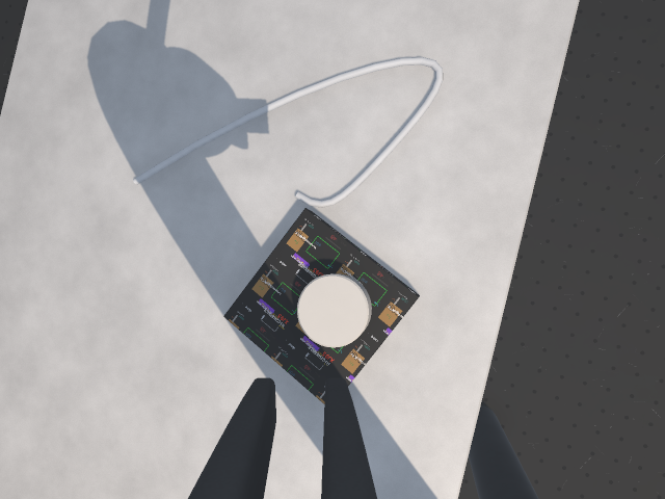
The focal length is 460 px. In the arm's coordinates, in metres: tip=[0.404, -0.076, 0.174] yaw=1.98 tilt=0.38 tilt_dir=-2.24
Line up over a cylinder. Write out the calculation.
Cylinder: at (334, 310)
Spot straight below the gripper: (376, 318)
Gap right in the image ≈ -0.031 m
Gap up in the image ≈ 0.008 m
Image right, in the arm's axes = (cos(yaw), sin(yaw)) = (cos(1.98), sin(1.98)) = (-0.398, 0.917)
Image up, in the arm's axes = (-sin(yaw), cos(yaw)) = (-0.917, -0.398)
Move = gap right · image right + gap up · image up = -0.031 · (-0.398, 0.917) + 0.008 · (-0.917, -0.398) = (0.005, -0.032) m
New position = tip + move = (0.404, -0.076) + (0.005, -0.032) = (0.409, -0.108) m
Length of the move = √(0.005² + (-0.032)²) = 0.032 m
Lined up to begin with (within 0.02 m)? 0.032 ≥ 0.02, so no
